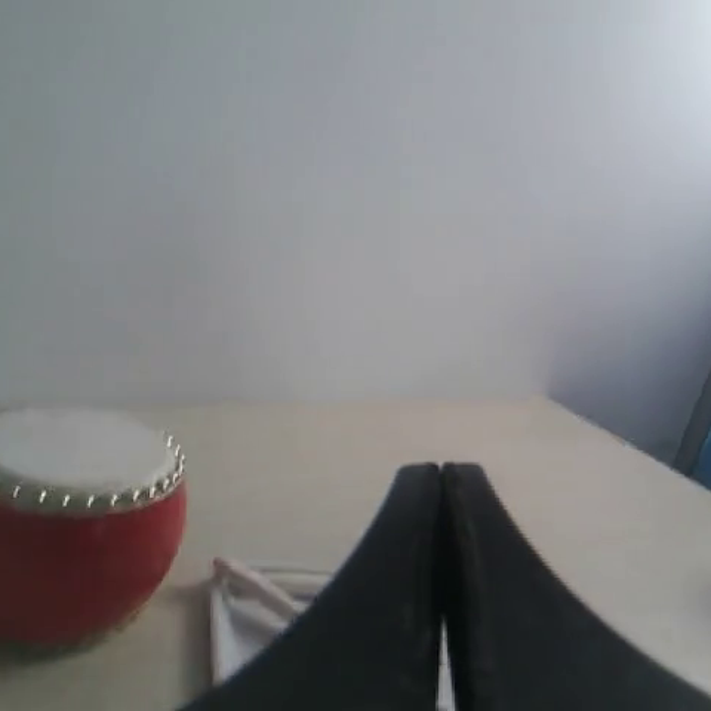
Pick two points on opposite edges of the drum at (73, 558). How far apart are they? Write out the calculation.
Actual size ≈ 13.2 cm
Opposite edges: (73, 409), (73, 643)
Apparent size = 643 − 409 = 234 px
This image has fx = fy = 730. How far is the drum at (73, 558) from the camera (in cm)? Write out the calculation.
Distance from the camera = focal length × actual size / apparent size = 730 × 13.2 / 234 = 41.2 cm
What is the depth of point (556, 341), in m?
1.138
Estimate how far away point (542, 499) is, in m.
0.797
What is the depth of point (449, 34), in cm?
80.0
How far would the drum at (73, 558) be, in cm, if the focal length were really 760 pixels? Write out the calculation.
Distance from the camera = focal length × actual size / apparent size = 760 × 13.2 / 234 = 42.9 cm
